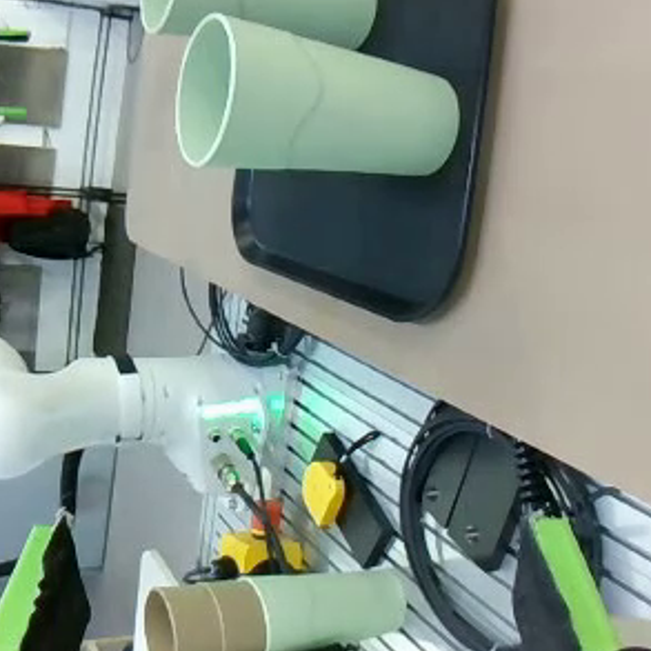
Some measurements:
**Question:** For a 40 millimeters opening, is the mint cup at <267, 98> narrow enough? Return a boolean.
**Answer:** false

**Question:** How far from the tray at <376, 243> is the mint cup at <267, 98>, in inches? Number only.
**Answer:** 7.1

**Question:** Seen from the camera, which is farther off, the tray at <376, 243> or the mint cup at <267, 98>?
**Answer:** tray

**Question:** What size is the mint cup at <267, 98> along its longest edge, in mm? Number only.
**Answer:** 172

